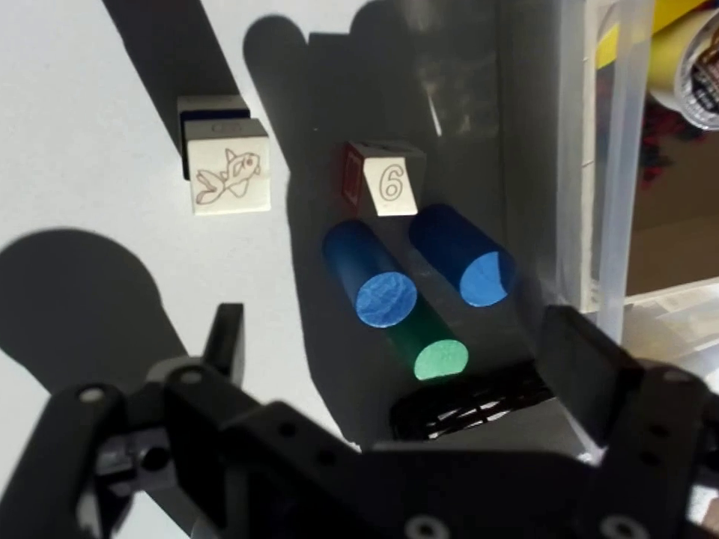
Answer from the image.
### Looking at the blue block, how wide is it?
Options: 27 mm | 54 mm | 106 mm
27 mm

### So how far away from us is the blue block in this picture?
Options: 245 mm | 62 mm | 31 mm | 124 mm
245 mm

